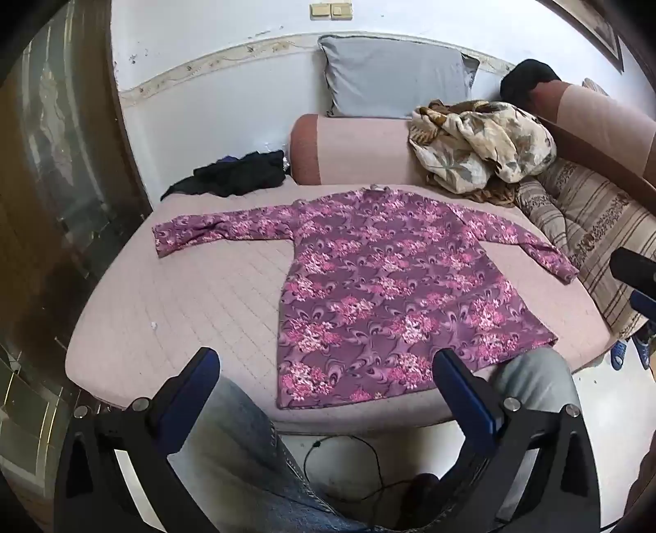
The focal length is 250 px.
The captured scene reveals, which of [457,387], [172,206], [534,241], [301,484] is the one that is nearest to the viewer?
[457,387]

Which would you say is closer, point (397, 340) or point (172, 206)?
point (397, 340)

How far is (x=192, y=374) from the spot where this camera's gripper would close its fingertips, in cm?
7.1

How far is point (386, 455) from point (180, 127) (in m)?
1.520

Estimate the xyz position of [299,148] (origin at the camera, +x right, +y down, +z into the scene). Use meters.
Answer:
(-0.096, -0.443, 0.795)

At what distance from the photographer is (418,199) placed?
0.632m

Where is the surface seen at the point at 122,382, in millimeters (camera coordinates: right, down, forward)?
(-360, 190, 305)

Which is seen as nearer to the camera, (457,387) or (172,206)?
(457,387)

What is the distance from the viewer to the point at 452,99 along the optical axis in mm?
738

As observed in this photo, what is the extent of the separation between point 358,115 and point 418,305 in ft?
2.541

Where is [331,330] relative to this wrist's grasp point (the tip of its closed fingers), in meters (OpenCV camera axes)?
(0.007, 0.047, 0.237)

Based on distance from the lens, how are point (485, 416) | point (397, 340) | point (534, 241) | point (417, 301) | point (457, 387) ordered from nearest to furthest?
point (485, 416) → point (457, 387) → point (397, 340) → point (417, 301) → point (534, 241)

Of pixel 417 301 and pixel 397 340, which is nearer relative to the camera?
pixel 397 340

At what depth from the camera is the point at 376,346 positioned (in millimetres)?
337

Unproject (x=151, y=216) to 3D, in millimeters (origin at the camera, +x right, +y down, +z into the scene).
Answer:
(-643, -215, 741)

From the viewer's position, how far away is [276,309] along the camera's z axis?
1.351 feet

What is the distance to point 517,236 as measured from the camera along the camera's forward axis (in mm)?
518

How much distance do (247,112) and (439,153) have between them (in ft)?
2.643

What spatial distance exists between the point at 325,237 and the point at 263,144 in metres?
0.746

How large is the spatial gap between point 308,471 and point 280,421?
0.383 metres

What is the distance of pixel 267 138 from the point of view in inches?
38.78

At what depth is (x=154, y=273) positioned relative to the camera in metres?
0.499

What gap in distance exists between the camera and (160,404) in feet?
0.203

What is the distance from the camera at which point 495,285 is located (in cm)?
38.8

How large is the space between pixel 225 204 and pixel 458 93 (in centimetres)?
100.1

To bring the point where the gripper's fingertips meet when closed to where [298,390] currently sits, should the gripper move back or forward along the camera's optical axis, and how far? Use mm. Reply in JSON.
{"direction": "forward", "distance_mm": 178}

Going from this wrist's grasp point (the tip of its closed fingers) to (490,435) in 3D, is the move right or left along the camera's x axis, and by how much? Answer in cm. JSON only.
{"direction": "right", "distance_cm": 5.2}
